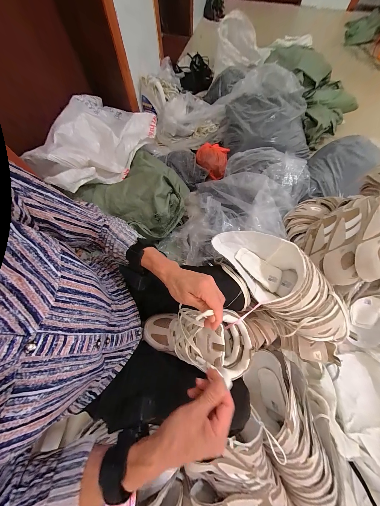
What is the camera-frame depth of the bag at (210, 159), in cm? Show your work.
Opposite edges: (214, 143), (214, 180)
Real size across the view ≈ 19.5 cm
Size in pixels = 180 - 143 = 37 px
Focal length ≈ 170 px
Depth = focal length · real size / size in pixels = 170 · 19.5 / 37 = 89.6 cm
